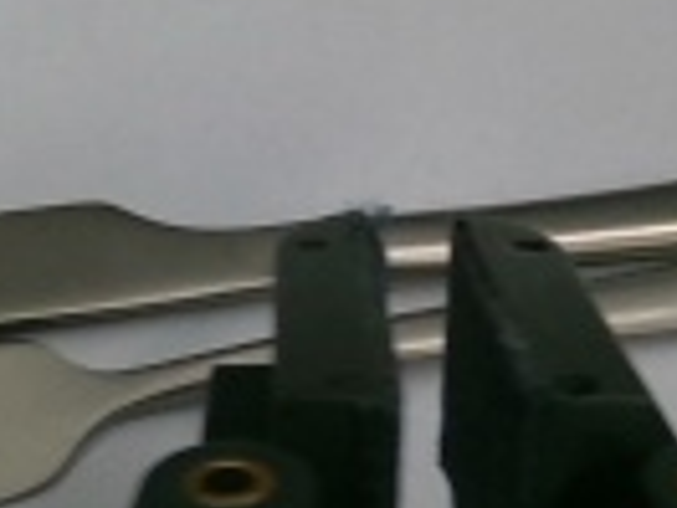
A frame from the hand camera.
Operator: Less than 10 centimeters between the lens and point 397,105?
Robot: No.
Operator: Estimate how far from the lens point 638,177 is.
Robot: 18 centimeters.
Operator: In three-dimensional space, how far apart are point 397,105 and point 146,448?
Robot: 7 centimeters.
